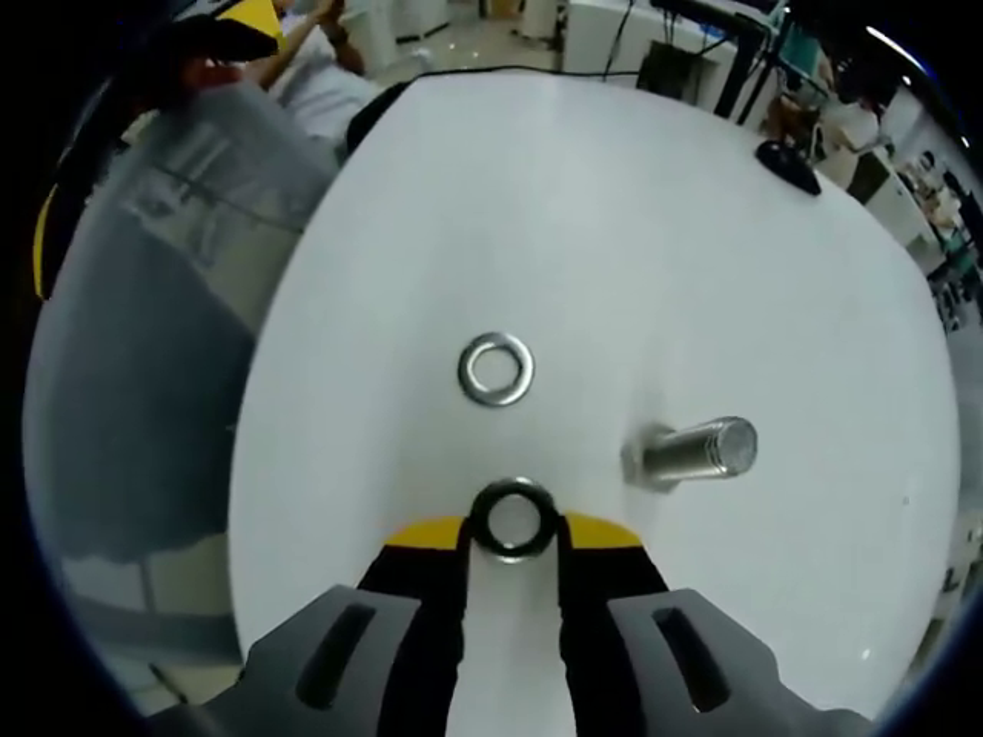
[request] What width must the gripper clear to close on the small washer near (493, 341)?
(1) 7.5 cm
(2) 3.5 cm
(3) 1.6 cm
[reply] (2) 3.5 cm
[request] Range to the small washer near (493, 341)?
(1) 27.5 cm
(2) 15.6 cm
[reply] (2) 15.6 cm
